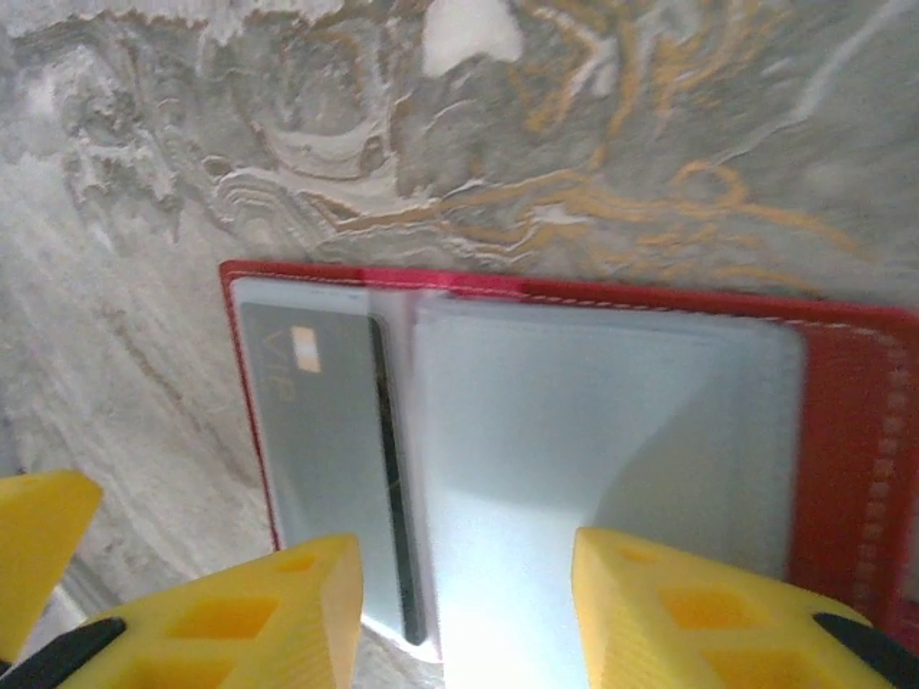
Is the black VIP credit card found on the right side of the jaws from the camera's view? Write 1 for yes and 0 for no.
0
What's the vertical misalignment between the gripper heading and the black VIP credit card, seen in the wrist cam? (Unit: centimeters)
up: 0.6
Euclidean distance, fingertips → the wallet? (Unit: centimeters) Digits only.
2.8
